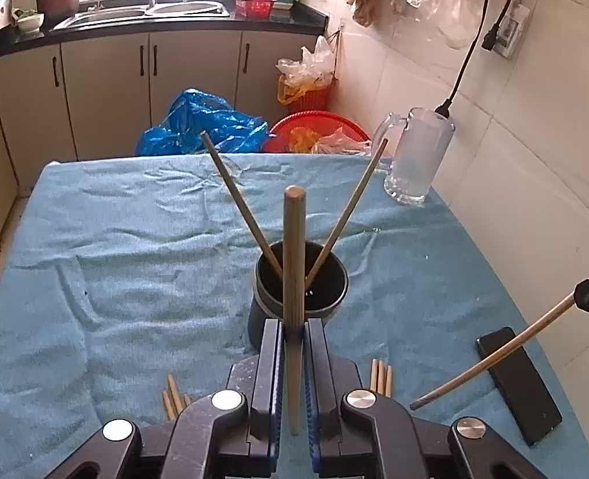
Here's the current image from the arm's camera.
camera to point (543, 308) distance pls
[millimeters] 526
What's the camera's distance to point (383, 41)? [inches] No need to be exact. 36
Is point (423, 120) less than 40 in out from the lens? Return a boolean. true
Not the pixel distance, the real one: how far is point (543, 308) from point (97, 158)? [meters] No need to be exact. 1.67
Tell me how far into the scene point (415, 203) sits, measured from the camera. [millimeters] 583
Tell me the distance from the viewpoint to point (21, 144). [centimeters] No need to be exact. 119
